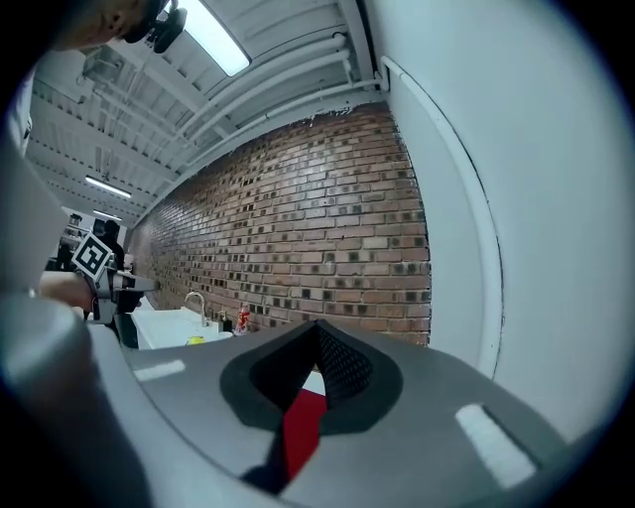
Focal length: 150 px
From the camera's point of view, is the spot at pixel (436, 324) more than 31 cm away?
yes
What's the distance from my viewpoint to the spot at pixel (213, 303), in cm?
95 cm
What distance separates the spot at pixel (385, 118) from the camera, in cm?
76 cm
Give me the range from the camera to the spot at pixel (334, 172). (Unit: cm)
80 cm
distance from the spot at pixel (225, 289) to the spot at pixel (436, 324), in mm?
1196 mm
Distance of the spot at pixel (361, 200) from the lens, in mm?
717 mm
